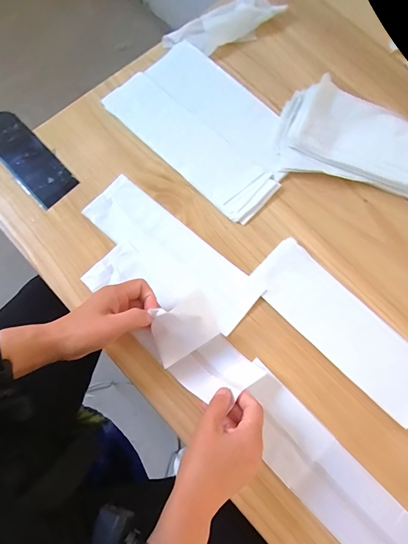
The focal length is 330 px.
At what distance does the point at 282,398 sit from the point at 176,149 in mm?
363

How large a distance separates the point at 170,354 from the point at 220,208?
0.665ft

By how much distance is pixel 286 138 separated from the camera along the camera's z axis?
1.515 ft

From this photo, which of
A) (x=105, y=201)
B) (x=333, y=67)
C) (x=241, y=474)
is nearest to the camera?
(x=241, y=474)

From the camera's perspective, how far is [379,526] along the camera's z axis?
349mm

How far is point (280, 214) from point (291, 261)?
0.233 feet

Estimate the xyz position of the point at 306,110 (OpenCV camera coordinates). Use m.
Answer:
(0.135, -0.214, 0.455)

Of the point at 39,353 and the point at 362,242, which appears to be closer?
the point at 39,353

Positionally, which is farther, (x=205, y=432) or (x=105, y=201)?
(x=105, y=201)

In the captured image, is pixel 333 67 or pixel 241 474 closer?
pixel 241 474

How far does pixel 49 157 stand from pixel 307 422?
480mm

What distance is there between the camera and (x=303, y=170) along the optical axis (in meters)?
0.466

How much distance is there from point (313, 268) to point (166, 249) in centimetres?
19.2

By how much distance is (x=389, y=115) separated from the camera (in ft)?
1.546

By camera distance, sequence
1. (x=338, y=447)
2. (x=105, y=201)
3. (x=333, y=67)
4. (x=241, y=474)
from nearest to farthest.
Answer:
(x=241, y=474), (x=338, y=447), (x=105, y=201), (x=333, y=67)

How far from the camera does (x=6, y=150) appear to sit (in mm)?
469

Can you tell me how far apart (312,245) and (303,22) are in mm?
387

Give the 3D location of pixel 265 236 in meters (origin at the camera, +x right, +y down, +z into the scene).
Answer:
(0.081, -0.046, 0.444)

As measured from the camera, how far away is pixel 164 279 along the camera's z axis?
42.3cm

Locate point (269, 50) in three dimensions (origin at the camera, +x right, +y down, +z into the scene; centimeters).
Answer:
(10.3, -34.7, 54.3)

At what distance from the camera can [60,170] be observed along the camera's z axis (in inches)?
17.86

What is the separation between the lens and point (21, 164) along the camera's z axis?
1.507 ft

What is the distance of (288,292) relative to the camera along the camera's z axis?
417 millimetres
